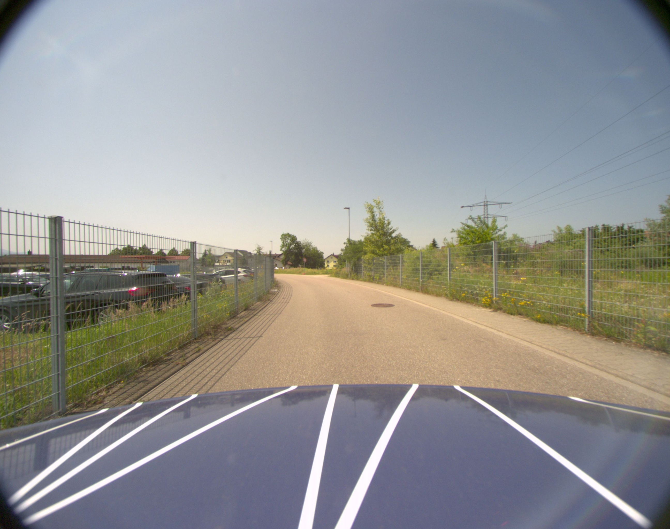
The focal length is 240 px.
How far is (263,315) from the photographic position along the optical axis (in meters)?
8.27

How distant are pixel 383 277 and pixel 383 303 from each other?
8.32 meters

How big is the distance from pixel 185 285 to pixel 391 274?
12795 mm

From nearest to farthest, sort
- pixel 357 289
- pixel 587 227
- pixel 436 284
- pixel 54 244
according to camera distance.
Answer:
1. pixel 54 244
2. pixel 436 284
3. pixel 357 289
4. pixel 587 227

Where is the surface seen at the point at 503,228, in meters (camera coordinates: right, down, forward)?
(11.59, -2.64, 16.28)

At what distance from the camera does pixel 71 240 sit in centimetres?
264

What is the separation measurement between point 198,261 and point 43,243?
9.49ft

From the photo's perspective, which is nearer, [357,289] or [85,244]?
[85,244]

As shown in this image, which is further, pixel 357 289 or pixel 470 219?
pixel 470 219

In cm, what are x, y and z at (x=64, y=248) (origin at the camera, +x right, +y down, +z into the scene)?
(-298, -20, 258)

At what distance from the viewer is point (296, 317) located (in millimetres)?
7665

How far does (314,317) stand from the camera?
7698 mm

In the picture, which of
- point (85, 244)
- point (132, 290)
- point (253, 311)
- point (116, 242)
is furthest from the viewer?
point (253, 311)

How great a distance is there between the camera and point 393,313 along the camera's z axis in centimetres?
791

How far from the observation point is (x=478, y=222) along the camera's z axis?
17081 millimetres

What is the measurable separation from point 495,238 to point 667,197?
2382cm

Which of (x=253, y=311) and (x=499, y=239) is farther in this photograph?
(x=499, y=239)

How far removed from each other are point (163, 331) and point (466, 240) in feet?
60.3

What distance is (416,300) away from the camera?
10.4 m

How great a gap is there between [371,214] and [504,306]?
587 inches

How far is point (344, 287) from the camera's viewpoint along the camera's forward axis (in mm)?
17396

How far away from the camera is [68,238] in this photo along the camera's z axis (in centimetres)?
262

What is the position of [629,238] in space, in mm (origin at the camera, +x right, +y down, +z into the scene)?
(46773, -4620, 37601)
